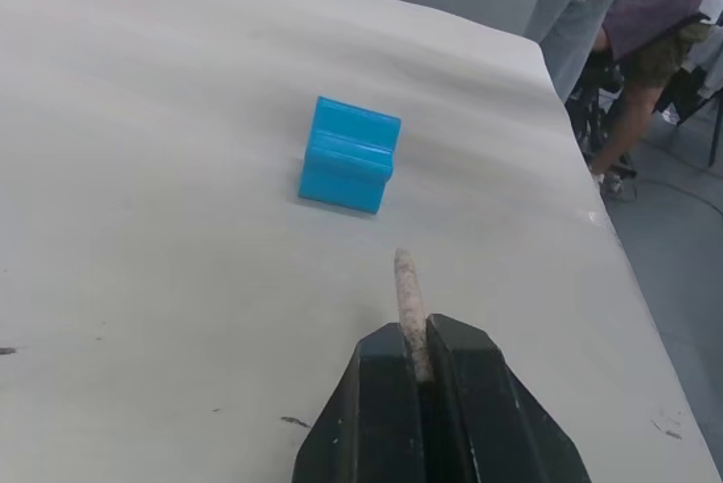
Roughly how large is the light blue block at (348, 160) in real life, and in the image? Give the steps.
Physical span ≈ 3.4 cm
Edges: (338, 205), (361, 107)
Apparent span = √((361 − 338)² + (205 − 107)²) = 101 px
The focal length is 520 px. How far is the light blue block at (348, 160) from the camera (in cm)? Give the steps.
Depth = focal length × physical span ÷ apparent span = 520 × 3.4 ÷ 101 = 17.5 cm
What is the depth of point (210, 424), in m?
0.103
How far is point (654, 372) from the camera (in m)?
0.149
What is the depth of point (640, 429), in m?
0.130
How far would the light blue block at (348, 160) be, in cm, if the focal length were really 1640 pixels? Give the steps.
Depth = focal length × physical span ÷ apparent span = 1640 × 3.4 ÷ 101 = 55.2 cm
